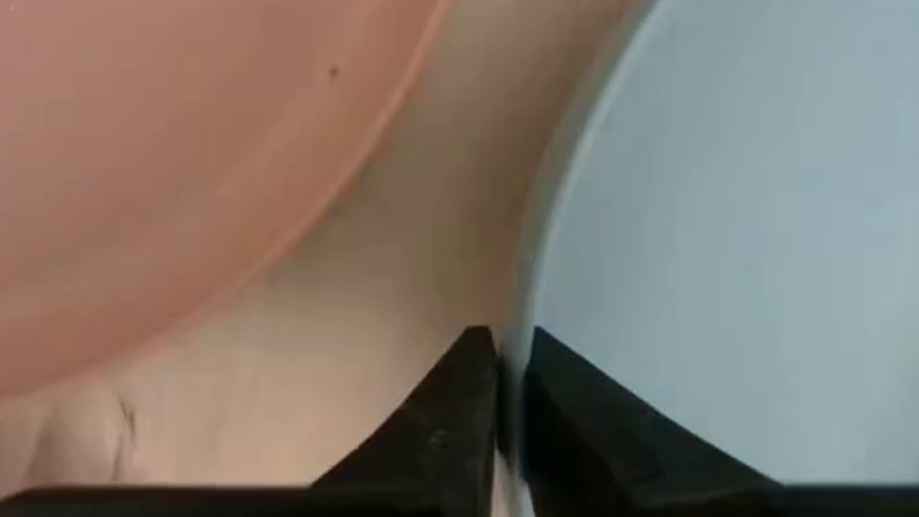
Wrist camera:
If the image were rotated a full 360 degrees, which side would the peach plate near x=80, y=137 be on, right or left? left
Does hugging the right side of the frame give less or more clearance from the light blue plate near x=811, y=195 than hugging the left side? less
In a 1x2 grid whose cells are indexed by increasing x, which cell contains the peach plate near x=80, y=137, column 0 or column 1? column 0
